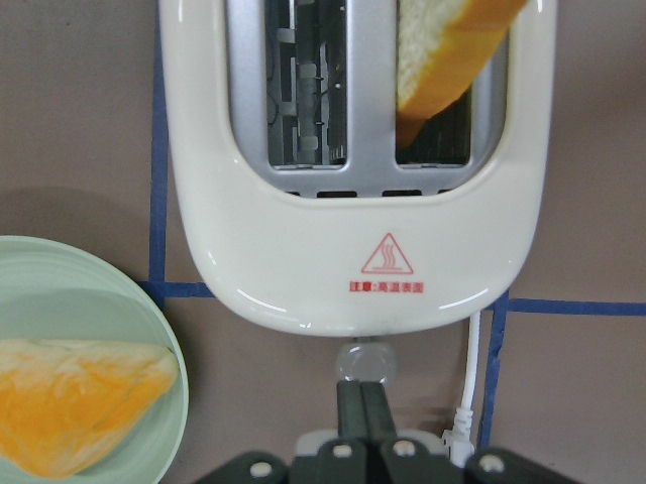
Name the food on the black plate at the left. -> The plate is pale green; it holds bread.
Tell me how far into the scene the lever located at (365, 359) sits, measured from the camera. Use cm. -> Approx. 18.1 cm
How far is point (142, 43) located from point (353, 40)? Use cm. -> Approx. 18.8 cm
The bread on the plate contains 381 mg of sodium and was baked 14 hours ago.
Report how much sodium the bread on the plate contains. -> The bread on the plate contains 381 mg of sodium.
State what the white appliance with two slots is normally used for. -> Toasting bread
point (353, 40) further than 30 cm from cam
True or false? -> False
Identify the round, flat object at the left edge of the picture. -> It is a pale green plate with a piece of bread on it.
Camera distance of point (365, 39)? Use cm. -> Approx. 15.1 cm
